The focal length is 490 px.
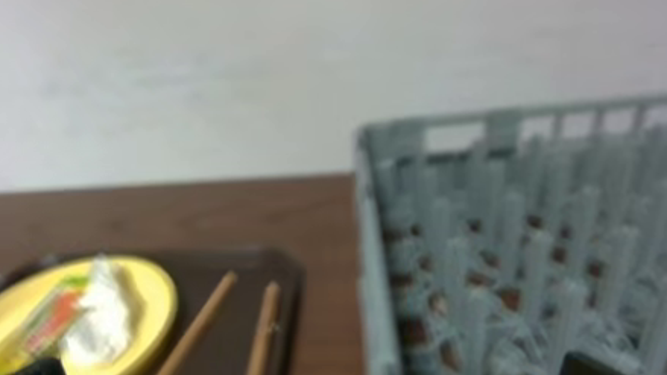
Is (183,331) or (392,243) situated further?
(392,243)

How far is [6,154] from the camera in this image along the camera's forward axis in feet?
2.135

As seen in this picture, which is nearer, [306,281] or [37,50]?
[306,281]

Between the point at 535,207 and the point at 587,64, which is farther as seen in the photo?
the point at 587,64

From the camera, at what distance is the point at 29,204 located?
0.636m

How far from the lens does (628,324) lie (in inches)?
13.32

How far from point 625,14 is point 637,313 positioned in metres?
0.331

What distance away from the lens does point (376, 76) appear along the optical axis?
57.3cm

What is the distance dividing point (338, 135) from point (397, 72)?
0.102 m

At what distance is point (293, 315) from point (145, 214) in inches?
10.74

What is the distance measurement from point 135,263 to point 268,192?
0.196m

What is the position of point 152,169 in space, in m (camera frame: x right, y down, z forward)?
(-0.242, -0.024, 0.646)

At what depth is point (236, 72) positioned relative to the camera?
581mm

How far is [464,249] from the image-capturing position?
0.326 meters

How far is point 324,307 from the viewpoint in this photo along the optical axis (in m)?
0.408

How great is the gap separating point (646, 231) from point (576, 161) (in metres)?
0.094

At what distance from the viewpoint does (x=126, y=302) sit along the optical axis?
0.403m

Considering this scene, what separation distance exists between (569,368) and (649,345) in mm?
256

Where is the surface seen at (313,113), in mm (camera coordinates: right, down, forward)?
(-25, -88, 597)

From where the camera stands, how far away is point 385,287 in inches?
10.72

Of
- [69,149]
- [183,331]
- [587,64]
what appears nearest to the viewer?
[183,331]

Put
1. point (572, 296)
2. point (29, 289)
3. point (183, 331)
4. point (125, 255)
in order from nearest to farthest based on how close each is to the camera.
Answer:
point (572, 296) < point (183, 331) < point (29, 289) < point (125, 255)

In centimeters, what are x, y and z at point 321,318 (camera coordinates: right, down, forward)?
(-1.0, 10.7, 39.7)
